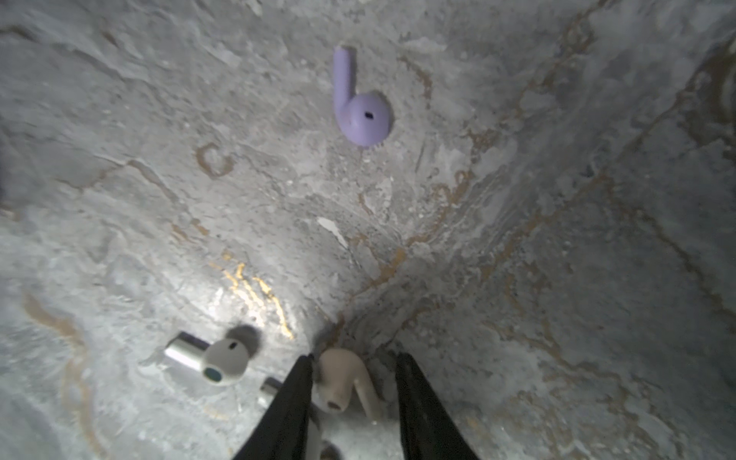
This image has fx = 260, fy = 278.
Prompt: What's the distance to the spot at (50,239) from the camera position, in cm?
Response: about 10.2cm

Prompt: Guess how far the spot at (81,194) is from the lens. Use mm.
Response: about 100mm

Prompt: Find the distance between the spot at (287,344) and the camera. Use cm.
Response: about 10.1cm

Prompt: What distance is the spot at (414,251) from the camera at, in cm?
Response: about 9.6cm

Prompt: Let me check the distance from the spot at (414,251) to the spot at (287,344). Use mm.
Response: about 60mm

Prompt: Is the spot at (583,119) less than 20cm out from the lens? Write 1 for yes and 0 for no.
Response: 1

